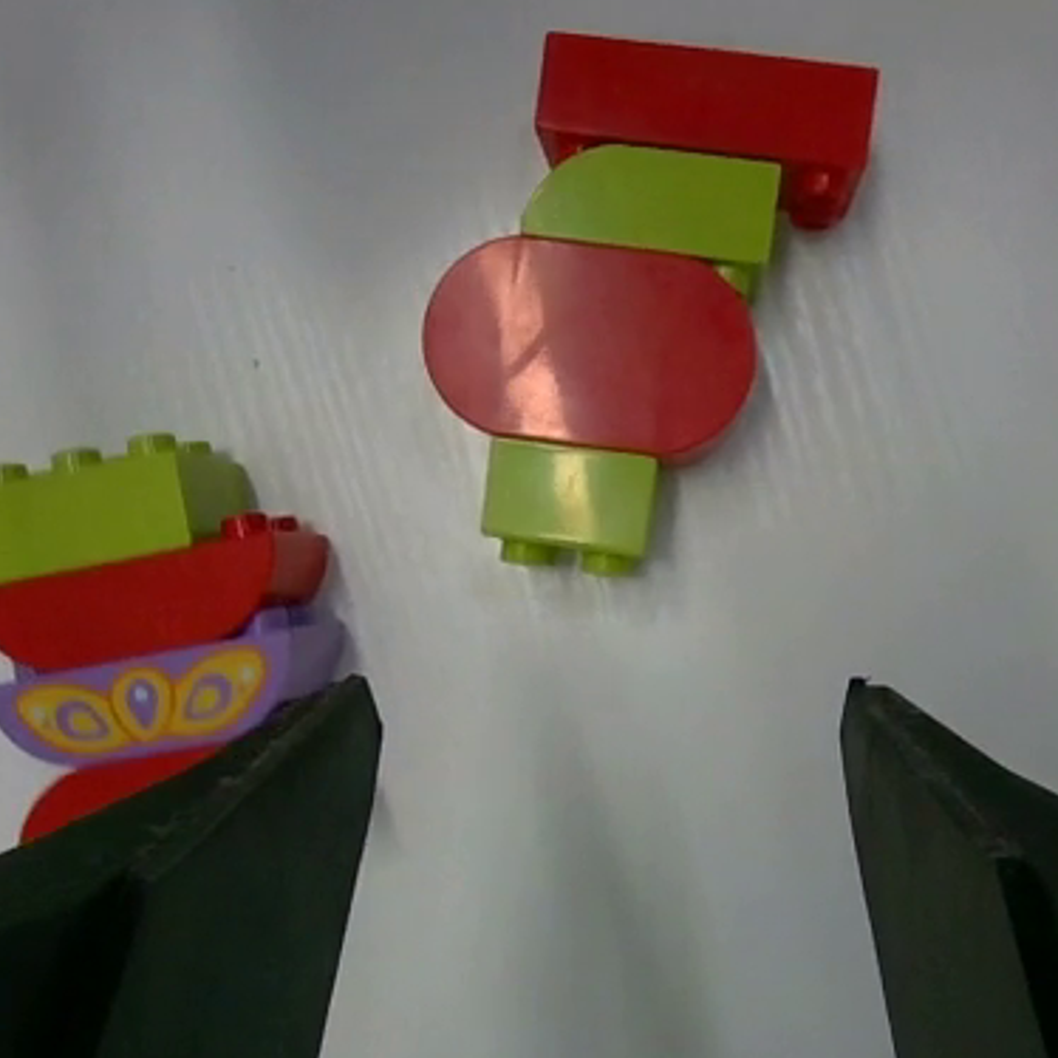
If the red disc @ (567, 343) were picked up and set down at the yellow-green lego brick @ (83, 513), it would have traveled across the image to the left.
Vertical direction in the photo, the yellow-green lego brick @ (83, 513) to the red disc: up.
